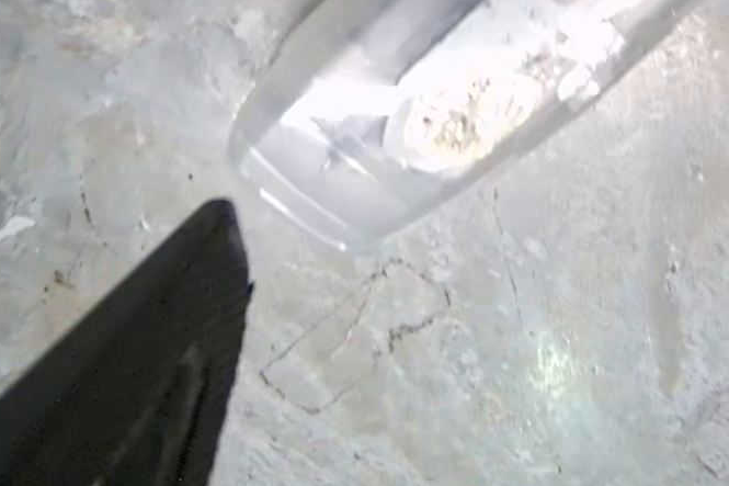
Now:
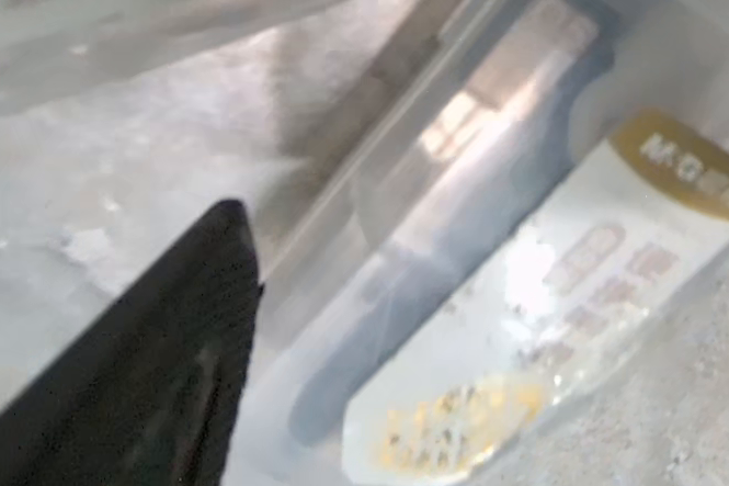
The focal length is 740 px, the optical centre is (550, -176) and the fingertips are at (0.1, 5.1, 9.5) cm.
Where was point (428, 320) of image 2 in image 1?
[470, 13]
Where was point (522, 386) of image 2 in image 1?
[525, 85]
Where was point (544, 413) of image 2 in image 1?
[539, 114]
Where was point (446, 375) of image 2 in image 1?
[473, 66]
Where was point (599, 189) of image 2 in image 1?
out of view
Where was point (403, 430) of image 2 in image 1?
[434, 113]
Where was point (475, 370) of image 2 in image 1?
[494, 64]
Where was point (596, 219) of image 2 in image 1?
out of view
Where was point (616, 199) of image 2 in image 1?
out of view
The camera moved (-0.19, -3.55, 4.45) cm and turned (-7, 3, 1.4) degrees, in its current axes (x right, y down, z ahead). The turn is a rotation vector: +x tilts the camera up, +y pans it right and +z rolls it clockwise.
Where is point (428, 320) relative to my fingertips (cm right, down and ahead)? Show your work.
Match in image 1: (470, 13)
Lens distortion: small
Without the rotation = (470, 13) rotated by (7, -3, -1.4) degrees = (436, -78)
Disparity in y = -78 - 320 = -398 px
Pixels from centre = -78 - (-176) = 98 px
Depth = (focal length × move down - pixels from centre × move ahead) / disparity = (740 × (-3.55) - 98 × 4.45) / (-398) = (-2627 - 436.1) / (-398) = -3063.1 / (-398) = 7.7 cm
Right of the camera ≈ -1.3 cm
Down from the camera ≈ 4.8 cm
Offset = (right, down, depth) - fingertips = (-1.3, 4.8, 7.7) - (0.1, 5.1, 9.5) = (-1.4, -0.3, -1.8) cm
Is that point where the fingertips would close? maybe
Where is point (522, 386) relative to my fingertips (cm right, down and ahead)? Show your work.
Match in image 1: (525, 85)
Lens distortion: small
Without the rotation = (525, 85) rotated by (7, -3, -1.4) degrees = (493, -11)
Disparity in y = -11 - 386 = -397 px
Pixels from centre = -11 - (-176) = 165 px
Depth = (focal length × move down - pixels from centre × move ahead) / disparity = (740 × (-3.55) - 165 × 4.45) / (-397) = (-2627 - 734.25) / (-397) = -3361.25 / (-397) = 8.5 cm
Right of the camera ≈ -0.3 cm
Down from the camera ≈ 6.0 cm
Offset = (right, down, depth) - fingertips = (-0.3, 6.0, 8.5) - (0.1, 5.1, 9.5) = (-0.4, 0.9, -1.0) cm
Is that point where the fingertips would close? yes
